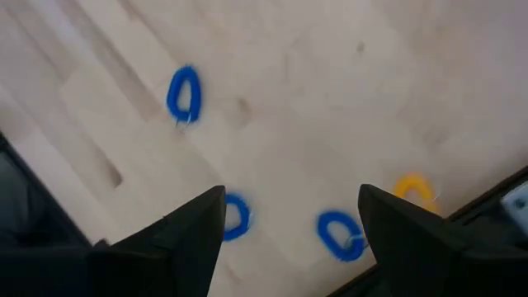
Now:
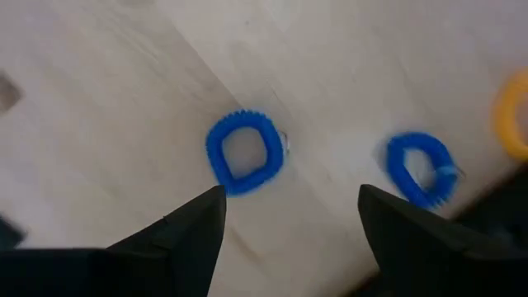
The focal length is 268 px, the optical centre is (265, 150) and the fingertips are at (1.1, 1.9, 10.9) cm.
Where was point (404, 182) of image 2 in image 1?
[328, 243]
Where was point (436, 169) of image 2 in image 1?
[351, 236]
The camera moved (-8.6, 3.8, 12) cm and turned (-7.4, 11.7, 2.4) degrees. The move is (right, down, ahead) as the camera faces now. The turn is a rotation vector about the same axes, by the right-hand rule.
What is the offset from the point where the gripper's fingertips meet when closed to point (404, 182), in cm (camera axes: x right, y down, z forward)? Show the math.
Match in image 1: (328, 243)
Lens distortion: small
Without the rotation = (328, 243) rotated by (7.4, -11.7, -2.4) degrees = (274, 202)
Parallax in x = 274 - 404 = -130 px
Pixels from centre = 274 - 265 = 9 px
Depth = (focal length × move right - pixels from centre × move ahead) / parallax = (268 × (-8.6) - 9 × 12) / (-130) = (-2304.8 - 108) / (-130) = -2412.8 / (-130) = 18.6 cm
Right of the camera = (x - centre x) × depth / focal length = (404 - 265) × 18.6 / 268 = 9.6 cm
Down from the camera = (y - centre y) × depth / focal length = (182 - 150) × 18.6 / 268 = 2.2 cm
From the fingertips = (right, down, depth) - fingertips = (9.6, 2.2, 18.6) - (1.1, 1.9, 10.9) = (8.5, 0.3, 7.7) cm
Between the fingers? no
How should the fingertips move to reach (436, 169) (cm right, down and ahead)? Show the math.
Match in image 1: (351, 236)
Lens distortion: small
Without the rotation = (351, 236) rotated by (7.4, -11.7, -2.4) degrees = (294, 194)
Parallax in x = 294 - 436 = -142 px
Pixels from centre = 294 - 265 = 29 px
Depth = (focal length × move right - pixels from centre × move ahead) / parallax = (268 × (-8.6) - 29 × 12) / (-142) = (-2304.8 - 348) / (-142) = -2652.8 / (-142) = 18.7 cm
Right of the camera ≈ 12.1 cm
Down from the camera ≈ 1.4 cm
From the fingertips = (right, down, depth) - fingertips = (12.1, 1.4, 18.7) - (1.1, 1.9, 10.9) = (11.0, -0.5, 7.8) cm
Between the fingers? no
